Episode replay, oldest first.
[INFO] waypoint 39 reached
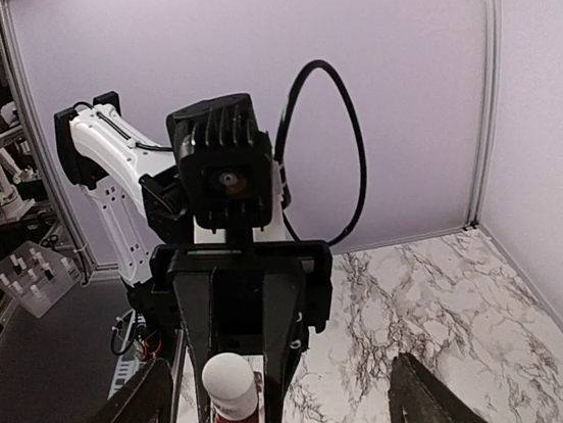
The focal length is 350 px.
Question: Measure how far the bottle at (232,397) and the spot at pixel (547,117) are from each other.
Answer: 71.9 cm.

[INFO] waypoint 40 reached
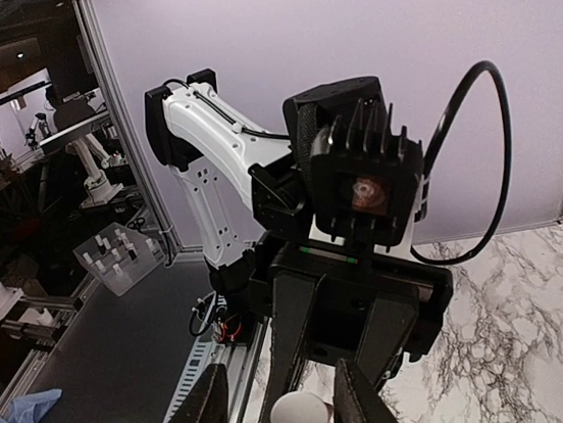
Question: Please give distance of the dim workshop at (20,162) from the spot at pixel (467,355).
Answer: 381.2 cm.

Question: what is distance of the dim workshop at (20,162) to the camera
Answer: 283.4 cm.

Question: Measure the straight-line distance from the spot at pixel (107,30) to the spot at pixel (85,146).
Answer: 74.3 cm.

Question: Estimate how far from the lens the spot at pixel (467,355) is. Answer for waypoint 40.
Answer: 46.8 cm.

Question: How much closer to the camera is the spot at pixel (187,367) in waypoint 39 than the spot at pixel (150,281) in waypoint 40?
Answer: 25.6 cm.

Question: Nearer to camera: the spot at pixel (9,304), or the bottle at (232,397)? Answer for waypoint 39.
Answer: The bottle at (232,397).

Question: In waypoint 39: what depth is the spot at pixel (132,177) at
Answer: 34.7 cm.

